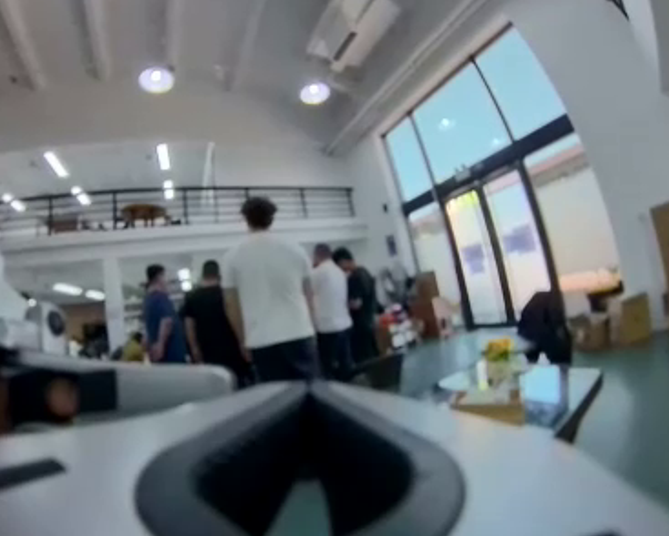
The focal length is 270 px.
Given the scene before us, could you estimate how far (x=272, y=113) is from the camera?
19.057 ft

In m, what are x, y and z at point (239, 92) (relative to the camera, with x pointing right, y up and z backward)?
(-2.185, 4.162, -5.450)

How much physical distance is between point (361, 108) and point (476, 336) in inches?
189.85

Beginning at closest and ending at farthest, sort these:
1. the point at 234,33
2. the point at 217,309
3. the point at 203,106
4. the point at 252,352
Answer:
the point at 252,352 → the point at 217,309 → the point at 234,33 → the point at 203,106

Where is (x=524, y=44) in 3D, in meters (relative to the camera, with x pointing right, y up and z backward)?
(2.923, 3.229, -2.906)

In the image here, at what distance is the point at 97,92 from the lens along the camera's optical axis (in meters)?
3.916

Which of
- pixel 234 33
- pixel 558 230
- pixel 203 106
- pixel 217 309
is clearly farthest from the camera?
pixel 203 106

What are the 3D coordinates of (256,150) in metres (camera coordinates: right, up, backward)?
(-1.725, 2.629, -5.583)

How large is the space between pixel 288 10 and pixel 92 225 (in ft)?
18.299

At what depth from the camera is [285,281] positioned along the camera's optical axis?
61.53 inches

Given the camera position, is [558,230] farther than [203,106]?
No

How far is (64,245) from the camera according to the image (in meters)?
3.297

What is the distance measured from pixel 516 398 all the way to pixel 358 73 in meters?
6.503

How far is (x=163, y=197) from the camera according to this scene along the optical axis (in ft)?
15.681

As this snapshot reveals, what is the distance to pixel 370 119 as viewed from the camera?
5405mm

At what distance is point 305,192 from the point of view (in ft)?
19.674

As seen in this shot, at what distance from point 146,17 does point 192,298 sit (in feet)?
17.539

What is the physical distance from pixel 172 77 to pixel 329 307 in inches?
172.41

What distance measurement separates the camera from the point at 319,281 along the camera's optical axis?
2.315 metres

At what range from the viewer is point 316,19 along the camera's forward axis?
13.116ft

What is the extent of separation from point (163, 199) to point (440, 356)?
5685 mm

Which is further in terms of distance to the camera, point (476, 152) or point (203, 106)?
point (203, 106)

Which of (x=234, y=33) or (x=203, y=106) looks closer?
(x=234, y=33)
